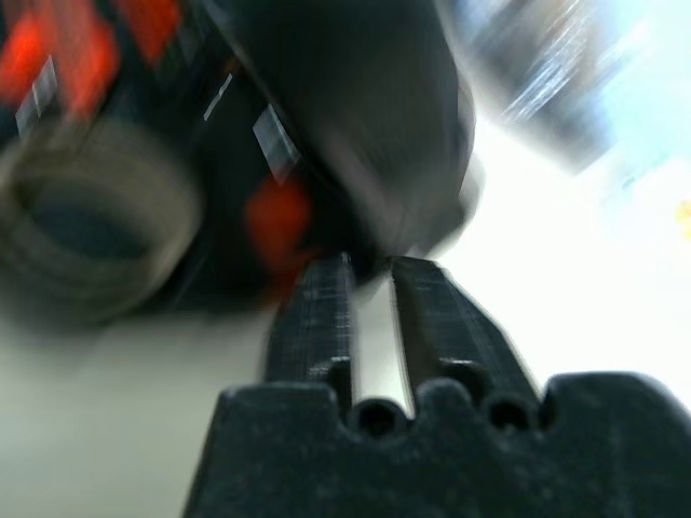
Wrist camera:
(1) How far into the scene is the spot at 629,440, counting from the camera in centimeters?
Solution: 5.4
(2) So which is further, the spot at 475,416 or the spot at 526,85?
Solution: spot at 526,85
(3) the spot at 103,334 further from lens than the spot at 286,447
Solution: yes
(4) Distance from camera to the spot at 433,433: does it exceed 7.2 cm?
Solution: no
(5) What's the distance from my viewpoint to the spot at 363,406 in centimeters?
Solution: 6.5
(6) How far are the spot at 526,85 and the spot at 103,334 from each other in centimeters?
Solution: 40.2
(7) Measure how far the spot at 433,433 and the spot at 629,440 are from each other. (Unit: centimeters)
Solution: 2.5
